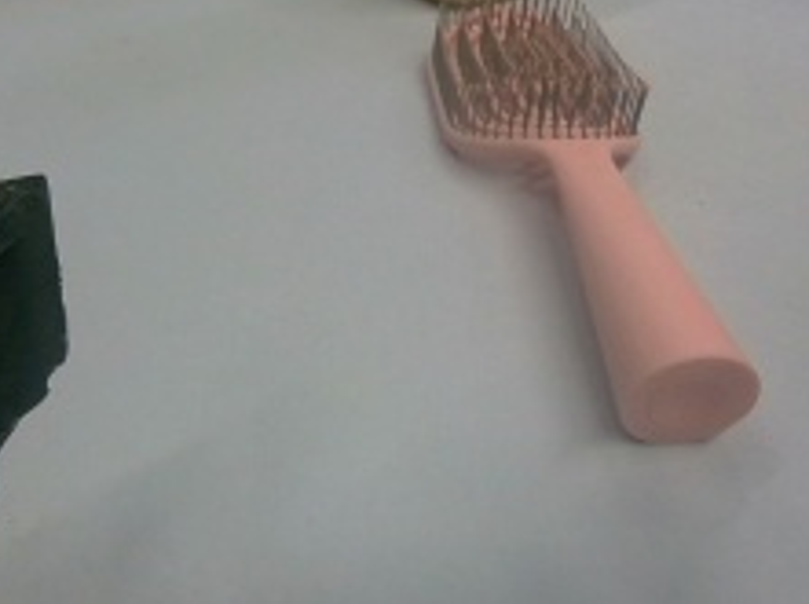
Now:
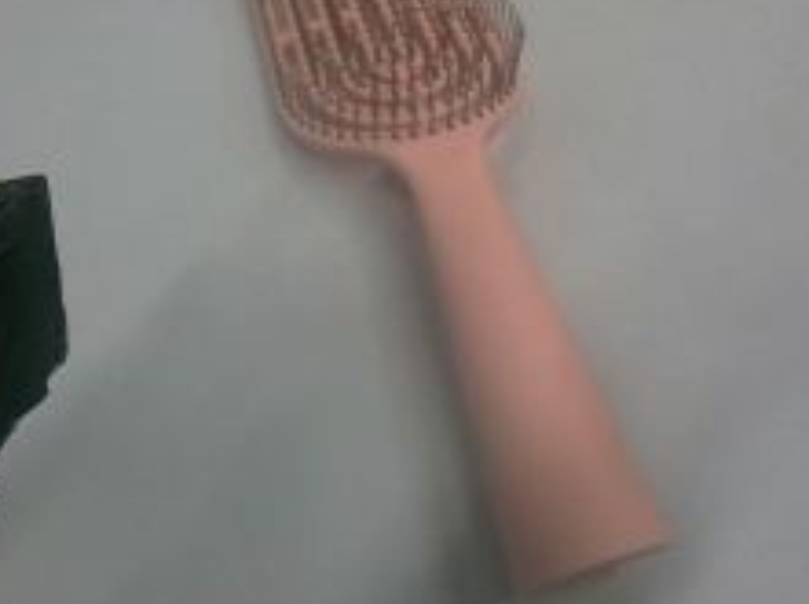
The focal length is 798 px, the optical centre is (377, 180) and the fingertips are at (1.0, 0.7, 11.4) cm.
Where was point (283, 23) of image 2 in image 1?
[452, 77]
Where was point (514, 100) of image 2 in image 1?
[637, 141]
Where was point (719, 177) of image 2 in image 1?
[808, 223]
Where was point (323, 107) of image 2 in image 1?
[481, 124]
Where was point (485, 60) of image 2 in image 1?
[614, 112]
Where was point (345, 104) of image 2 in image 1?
[500, 120]
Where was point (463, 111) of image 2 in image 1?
[595, 134]
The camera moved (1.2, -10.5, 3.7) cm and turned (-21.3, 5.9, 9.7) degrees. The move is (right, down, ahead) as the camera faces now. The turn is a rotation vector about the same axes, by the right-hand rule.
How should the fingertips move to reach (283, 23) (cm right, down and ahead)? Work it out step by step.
In image 1: (452, 77)
Lens distortion: small
Corrected for the turn = (452, 77) rotated by (21.3, -5.9, -9.7) degrees = (325, -260)
Shift in y = -260 - 23 = -283 px
Pixels from centre = -260 - 180 = -440 px
Depth = (focal length × move down - pixels from centre × move ahead) / shift = (798 × (-10.5) - (-440) × 3.7) / (-283) = (-8379 - (-1628)) / (-283) = -6751 / (-283) = 23.9 cm
Right of the camera = (x - centre x) × depth / focal length = (283 - 377) × 23.9 / 798 = -2.8 cm
Down from the camera = (y - centre y) × depth / focal length = (23 - 180) × 23.9 / 798 = -4.7 cm
Offset = (right, down, depth) - fingertips = (-2.8, -4.7, 23.9) - (1.0, 0.7, 11.4) = (-3.8, -5.4, 12.5) cm
Between the fingers? no
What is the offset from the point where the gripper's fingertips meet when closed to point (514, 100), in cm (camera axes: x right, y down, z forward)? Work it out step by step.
In image 1: (637, 141)
Lens distortion: small
Corrected for the turn = (637, 141) rotated by (21.3, -5.9, -9.7) degrees = (533, -212)
Shift in y = -212 - 100 = -312 px
Pixels from centre = -212 - 180 = -392 px
Depth = (focal length × move down - pixels from centre × move ahead) / shift = (798 × (-10.5) - (-392) × 3.7) / (-312) = (-8379 - (-1450.4)) / (-312) = -6928.6 / (-312) = 22.2 cm
Right of the camera = (x - centre x) × depth / focal length = (514 - 377) × 22.2 / 798 = 3.8 cm
Down from the camera = (y - centre y) × depth / focal length = (100 - 180) × 22.2 / 798 = -2.2 cm
Offset = (right, down, depth) - fingertips = (3.8, -2.2, 22.2) - (1.0, 0.7, 11.4) = (2.8, -2.9, 10.8) cm
Between the fingers? no
